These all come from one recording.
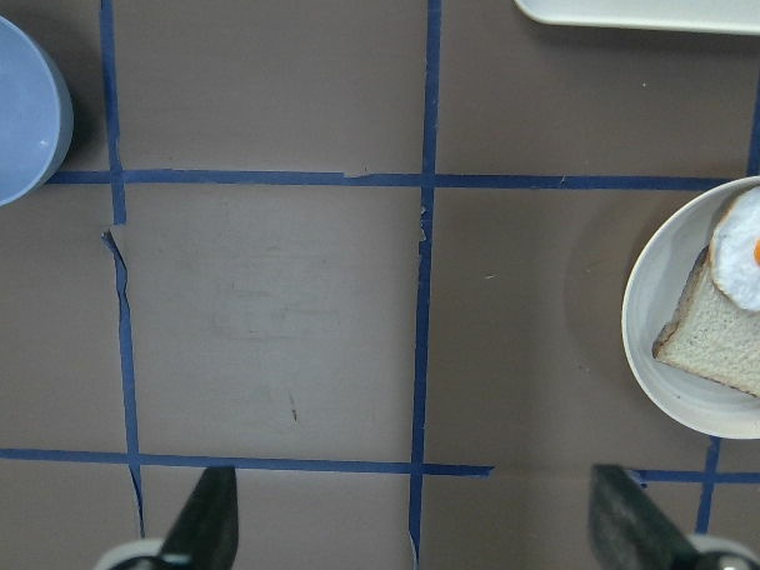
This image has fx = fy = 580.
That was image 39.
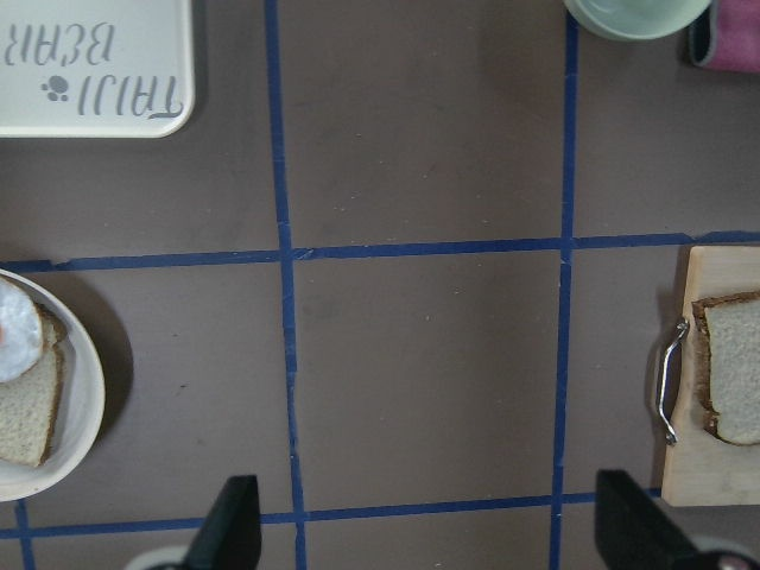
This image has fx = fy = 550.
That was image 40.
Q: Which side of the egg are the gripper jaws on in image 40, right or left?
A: Right.
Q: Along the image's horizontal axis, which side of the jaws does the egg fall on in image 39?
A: Right.
